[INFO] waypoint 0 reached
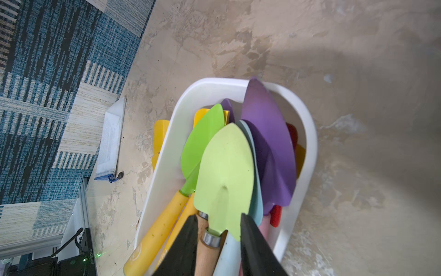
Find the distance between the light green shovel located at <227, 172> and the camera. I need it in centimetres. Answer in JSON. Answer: {"value_cm": 14.8}
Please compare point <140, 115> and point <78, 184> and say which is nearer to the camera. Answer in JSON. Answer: {"value": "point <140, 115>"}
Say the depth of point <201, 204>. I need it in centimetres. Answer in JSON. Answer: {"value_cm": 16.6}
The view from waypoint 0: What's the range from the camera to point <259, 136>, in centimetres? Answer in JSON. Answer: {"value_cm": 13.4}
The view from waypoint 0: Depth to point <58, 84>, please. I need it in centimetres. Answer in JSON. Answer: {"value_cm": 47.8}
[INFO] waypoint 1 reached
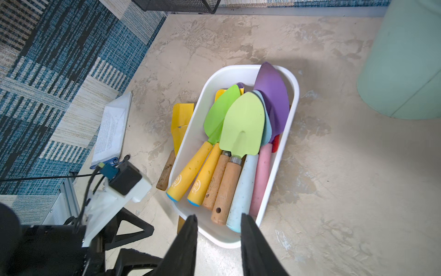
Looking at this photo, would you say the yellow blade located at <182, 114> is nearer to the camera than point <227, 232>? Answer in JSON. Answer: {"value": false}
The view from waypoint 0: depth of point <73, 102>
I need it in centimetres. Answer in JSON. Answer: {"value_cm": 52.0}
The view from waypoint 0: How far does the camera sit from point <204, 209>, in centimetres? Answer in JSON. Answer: {"value_cm": 16.4}
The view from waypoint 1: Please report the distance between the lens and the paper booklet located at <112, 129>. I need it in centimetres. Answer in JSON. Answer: {"value_cm": 54.7}
